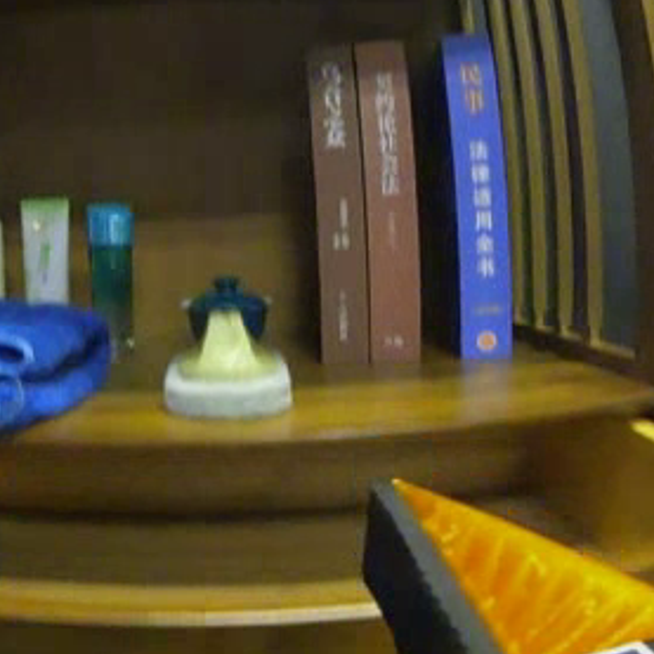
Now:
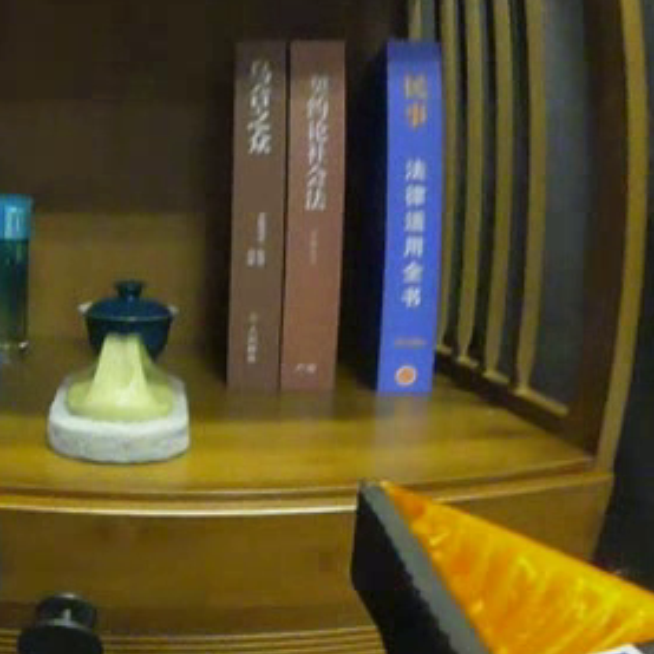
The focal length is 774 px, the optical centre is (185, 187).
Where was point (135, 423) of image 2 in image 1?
[244, 383]
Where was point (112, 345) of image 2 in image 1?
[216, 321]
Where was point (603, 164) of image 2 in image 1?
[637, 124]
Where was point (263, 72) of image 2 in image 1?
[332, 73]
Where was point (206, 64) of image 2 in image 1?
[281, 75]
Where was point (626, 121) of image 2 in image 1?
[652, 83]
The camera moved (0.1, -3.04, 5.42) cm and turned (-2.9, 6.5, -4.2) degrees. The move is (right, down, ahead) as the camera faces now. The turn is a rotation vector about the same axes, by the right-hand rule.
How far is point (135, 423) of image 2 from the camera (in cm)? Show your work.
In image 1: (244, 383)
Lens distortion: too large to triangulate
Depth ~ 36.7 cm
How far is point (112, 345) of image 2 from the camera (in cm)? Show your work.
In image 1: (216, 321)
Lens distortion: too large to triangulate
Depth ~ 40.7 cm
